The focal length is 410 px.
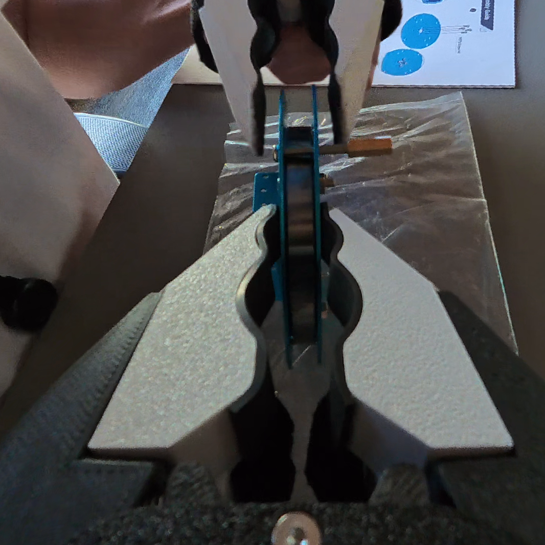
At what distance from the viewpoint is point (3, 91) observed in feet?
0.86

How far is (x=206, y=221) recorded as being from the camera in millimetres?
283

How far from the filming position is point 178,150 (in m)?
0.33

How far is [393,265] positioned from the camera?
10.2cm

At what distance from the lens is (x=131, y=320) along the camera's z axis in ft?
0.30

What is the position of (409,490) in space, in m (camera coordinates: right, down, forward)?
(0.019, 0.030, 0.058)

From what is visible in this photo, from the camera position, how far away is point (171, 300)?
9.6 centimetres

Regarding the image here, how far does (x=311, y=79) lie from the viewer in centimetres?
23.8

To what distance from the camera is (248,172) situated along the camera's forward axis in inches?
11.69

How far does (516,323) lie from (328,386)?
10.0 centimetres

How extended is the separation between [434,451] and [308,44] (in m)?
0.22

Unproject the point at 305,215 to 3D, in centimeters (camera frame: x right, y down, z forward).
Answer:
(1.1, -1.9, 13.4)

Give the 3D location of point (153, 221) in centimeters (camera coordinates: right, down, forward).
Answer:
(-8.1, -3.7, 29.4)

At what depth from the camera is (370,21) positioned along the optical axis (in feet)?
0.52
